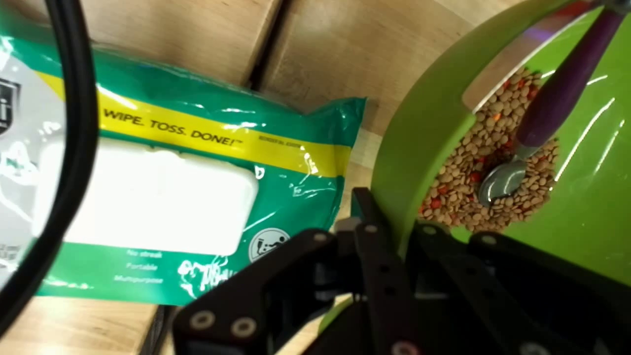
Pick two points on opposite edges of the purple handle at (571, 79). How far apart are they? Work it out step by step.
Real span ≈ 1.2 cm
Endpoints: (557, 69), (584, 88)
Span in the image = sqrt((584 - 557)^2 + (88 - 69)^2) = 33 px
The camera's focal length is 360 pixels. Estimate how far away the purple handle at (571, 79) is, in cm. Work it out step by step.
Distance = focal length * real span / span in the image = 360 * 1.2 / 33 = 13.1 cm
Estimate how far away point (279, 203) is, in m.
0.234
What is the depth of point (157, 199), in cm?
20.3
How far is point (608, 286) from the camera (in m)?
0.100
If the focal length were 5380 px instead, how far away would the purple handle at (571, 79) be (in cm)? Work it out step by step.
Distance = focal length * real span / span in the image = 5380 * 1.2 / 33 = 195.6 cm
